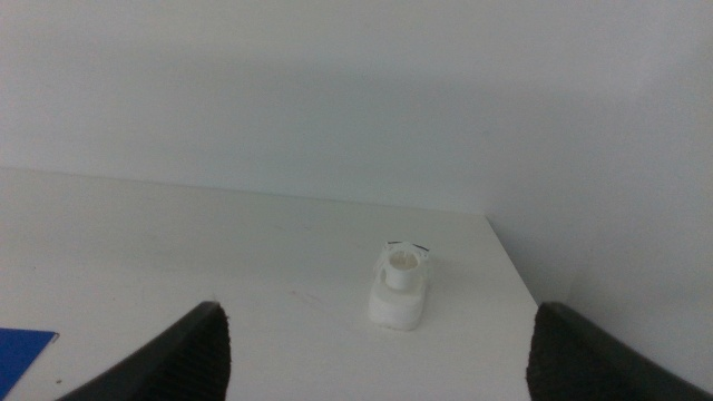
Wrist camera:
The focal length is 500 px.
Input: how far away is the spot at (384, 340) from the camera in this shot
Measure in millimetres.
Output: 408
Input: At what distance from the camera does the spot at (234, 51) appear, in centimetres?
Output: 57.8
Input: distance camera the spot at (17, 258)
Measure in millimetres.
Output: 445
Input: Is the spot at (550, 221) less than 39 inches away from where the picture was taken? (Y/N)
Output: Y
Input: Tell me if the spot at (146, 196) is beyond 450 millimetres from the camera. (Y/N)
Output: Y
